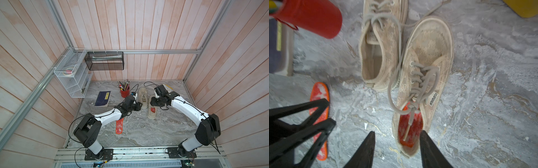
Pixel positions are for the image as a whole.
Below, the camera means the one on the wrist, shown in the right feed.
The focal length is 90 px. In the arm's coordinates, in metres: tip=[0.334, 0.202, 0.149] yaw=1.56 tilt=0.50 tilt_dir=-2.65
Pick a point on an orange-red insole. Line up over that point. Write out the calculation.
Orange-red insole: pixel (413, 126)
Where the gripper would land: (408, 114)
Offset right in the image: about 0.007 m
Offset up in the image: about -0.023 m
Image right, in the arm's axes = (cos(yaw), sin(yaw)) = (cos(1.56), sin(1.56)) = (0.011, 1.000)
Image up, in the arm's axes = (-sin(yaw), cos(yaw)) = (-1.000, 0.011)
Move = offset right * image right + offset up * image up = 0.007 * (0.011, 1.000) + (-0.023) * (-1.000, 0.011) = (0.023, 0.007) m
Target = tip + move = (0.334, 0.202) + (0.023, 0.007) = (0.357, 0.209) m
Length of the move = sqrt(0.023^2 + 0.007^2) = 0.024 m
Lined up before moving (within 0.02 m)? 0.024 >= 0.02, so no
